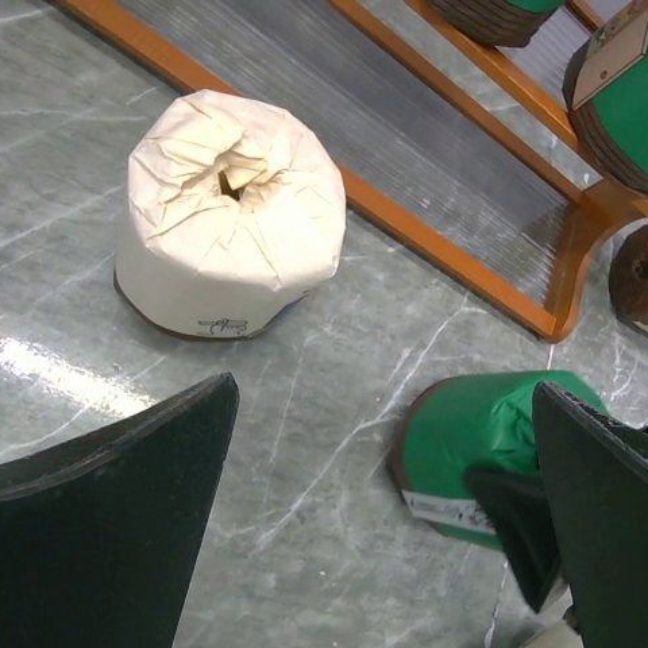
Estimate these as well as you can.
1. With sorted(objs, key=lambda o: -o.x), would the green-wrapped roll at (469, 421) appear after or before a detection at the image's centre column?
before
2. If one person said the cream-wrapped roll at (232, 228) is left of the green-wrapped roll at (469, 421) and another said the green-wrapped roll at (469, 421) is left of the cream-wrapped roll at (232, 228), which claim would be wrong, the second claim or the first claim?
the second claim
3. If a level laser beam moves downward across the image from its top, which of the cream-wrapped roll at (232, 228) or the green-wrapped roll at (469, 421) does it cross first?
the cream-wrapped roll
